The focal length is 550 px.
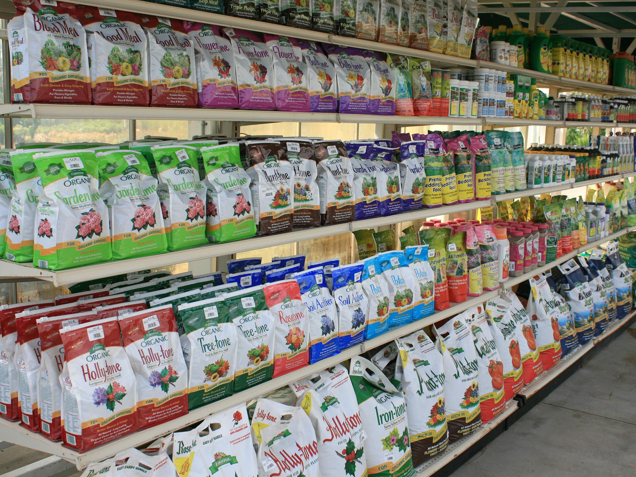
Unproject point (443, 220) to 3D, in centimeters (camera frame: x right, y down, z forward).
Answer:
(165, -24, 725)

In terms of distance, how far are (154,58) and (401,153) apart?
154 centimetres

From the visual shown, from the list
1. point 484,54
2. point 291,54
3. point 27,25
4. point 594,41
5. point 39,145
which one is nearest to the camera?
point 27,25

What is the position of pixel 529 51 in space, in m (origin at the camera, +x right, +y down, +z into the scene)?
(1.64, -1.45, 4.27)

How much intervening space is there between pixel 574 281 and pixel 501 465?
1949 millimetres

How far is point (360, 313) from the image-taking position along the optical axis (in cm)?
258

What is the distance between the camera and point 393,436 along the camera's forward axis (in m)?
2.58

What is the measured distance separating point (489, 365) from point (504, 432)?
597 millimetres

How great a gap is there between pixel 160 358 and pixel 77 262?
41 centimetres

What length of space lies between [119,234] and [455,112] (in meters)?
2.29

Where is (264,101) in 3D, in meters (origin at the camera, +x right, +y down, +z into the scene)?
(-0.22, -0.56, 2.24)

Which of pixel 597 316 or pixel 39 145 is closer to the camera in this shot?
pixel 39 145

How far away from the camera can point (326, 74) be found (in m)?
2.51

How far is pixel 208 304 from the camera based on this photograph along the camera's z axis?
6.53ft

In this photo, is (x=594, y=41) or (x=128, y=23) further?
(x=594, y=41)

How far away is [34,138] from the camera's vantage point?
168 inches

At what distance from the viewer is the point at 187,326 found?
75.1 inches

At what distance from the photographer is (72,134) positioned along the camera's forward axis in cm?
441

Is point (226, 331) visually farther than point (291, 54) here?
No

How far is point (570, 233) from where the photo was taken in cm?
456

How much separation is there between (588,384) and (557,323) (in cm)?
66

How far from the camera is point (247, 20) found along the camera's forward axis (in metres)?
2.12

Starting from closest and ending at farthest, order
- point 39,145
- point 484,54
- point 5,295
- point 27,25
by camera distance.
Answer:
point 27,25, point 39,145, point 484,54, point 5,295
